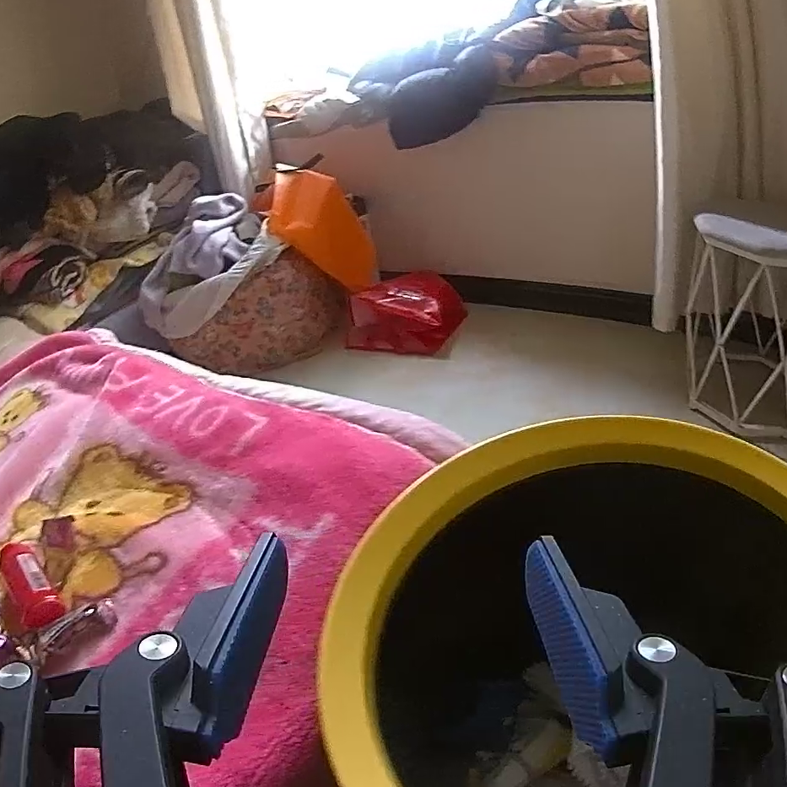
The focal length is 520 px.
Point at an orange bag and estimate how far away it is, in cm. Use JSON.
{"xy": [323, 223], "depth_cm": 143.2}
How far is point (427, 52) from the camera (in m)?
1.224
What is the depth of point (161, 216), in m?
1.576
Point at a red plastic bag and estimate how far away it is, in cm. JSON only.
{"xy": [407, 312], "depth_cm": 145.9}
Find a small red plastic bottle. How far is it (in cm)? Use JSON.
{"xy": [29, 586], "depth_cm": 25.1}
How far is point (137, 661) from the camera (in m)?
0.066
